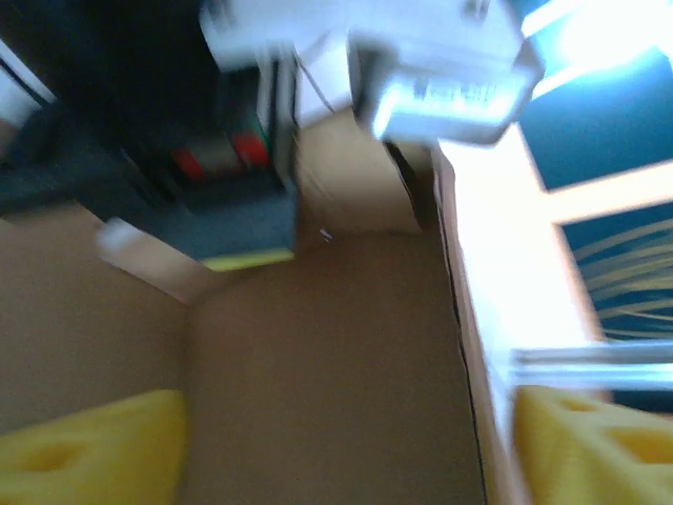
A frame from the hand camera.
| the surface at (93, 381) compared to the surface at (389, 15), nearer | surface at (389, 15) |
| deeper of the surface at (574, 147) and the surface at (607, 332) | surface at (607, 332) |
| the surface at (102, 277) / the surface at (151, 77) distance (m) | 0.14 |
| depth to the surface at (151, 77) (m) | 0.09 |
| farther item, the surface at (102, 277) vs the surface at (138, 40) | surface at (102, 277) |
